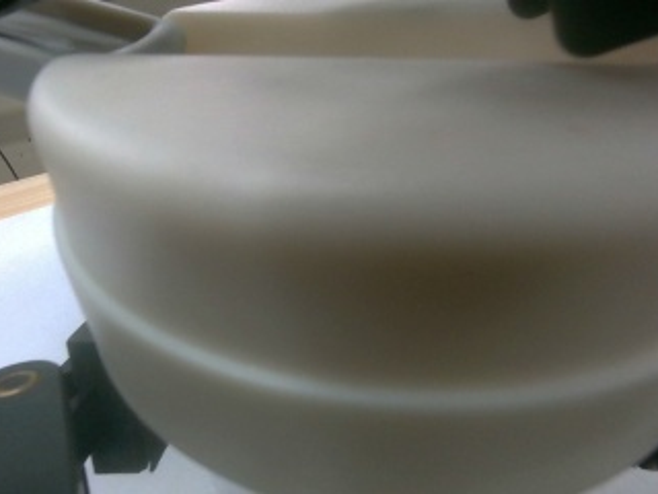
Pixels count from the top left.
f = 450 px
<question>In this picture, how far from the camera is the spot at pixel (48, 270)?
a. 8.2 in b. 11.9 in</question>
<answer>a. 8.2 in</answer>
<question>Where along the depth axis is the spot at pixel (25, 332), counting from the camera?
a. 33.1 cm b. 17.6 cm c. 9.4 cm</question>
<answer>b. 17.6 cm</answer>
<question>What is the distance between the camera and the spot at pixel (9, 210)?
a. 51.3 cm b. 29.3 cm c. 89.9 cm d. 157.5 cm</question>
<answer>b. 29.3 cm</answer>
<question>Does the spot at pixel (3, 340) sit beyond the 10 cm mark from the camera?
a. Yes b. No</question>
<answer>a. Yes</answer>
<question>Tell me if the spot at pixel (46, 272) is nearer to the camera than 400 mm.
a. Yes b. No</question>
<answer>a. Yes</answer>
